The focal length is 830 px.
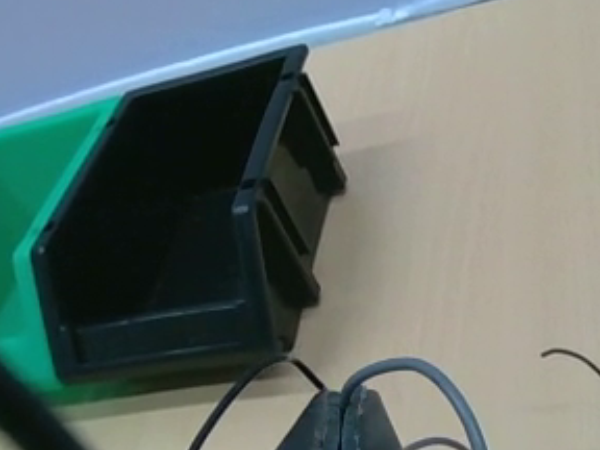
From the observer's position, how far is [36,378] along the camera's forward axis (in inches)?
16.16

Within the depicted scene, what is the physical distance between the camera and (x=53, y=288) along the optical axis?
40.2 centimetres

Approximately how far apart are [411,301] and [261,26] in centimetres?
37.0

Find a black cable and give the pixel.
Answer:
(196, 446)

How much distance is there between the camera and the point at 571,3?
21.13 inches

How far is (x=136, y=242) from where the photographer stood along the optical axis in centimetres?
46.9

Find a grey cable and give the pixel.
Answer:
(455, 405)

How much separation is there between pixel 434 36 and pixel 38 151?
273 millimetres

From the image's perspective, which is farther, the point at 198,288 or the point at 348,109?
the point at 348,109

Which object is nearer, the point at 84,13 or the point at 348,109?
the point at 348,109

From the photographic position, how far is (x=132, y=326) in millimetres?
390

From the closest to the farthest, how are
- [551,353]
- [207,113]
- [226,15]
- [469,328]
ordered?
[551,353], [469,328], [207,113], [226,15]

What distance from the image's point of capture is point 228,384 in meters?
0.397

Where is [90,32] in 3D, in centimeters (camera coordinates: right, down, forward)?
(-17.4, -16.0, 72.8)

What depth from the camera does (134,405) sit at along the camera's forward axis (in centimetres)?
41.3

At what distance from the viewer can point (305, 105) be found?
1.437ft

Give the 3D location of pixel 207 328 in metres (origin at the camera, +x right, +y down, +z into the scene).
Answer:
(-0.041, 0.047, 0.374)

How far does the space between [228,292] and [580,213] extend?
18.8 centimetres

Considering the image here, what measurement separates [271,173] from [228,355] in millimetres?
86
